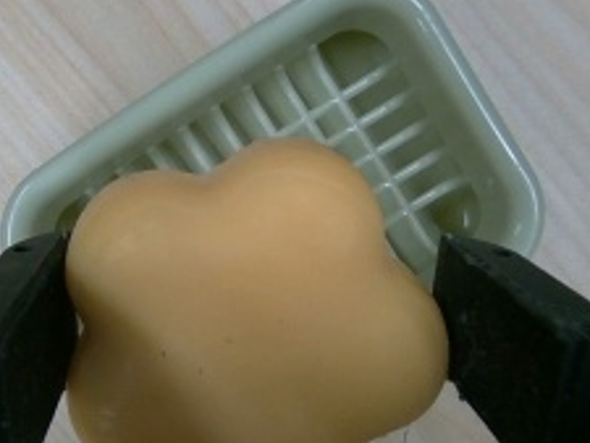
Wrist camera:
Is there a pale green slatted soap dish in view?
Yes.
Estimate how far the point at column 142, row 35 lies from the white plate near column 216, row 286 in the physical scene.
Can't see any white plate.
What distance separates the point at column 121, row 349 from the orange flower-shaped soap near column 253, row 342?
1.7 cm.
